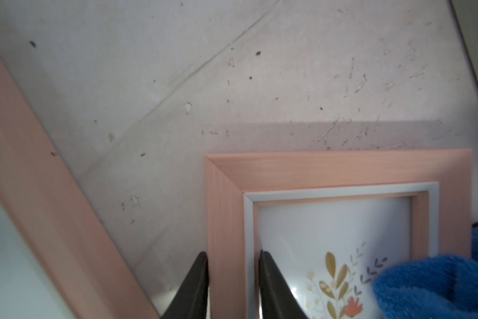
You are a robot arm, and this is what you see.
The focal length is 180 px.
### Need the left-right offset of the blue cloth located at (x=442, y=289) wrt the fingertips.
Probably 0.107 meters right.

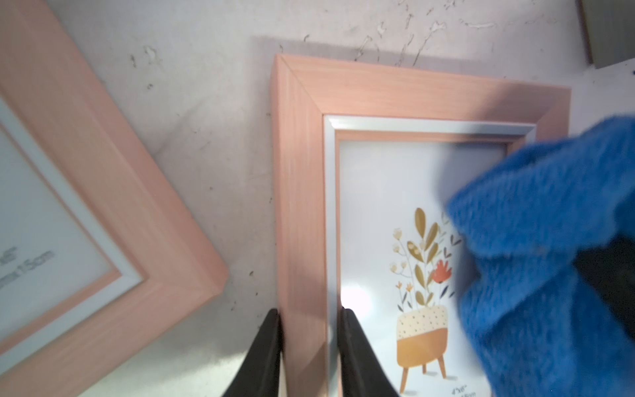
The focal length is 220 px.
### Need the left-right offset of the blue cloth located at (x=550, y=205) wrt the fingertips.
Probably 0.088 meters right.

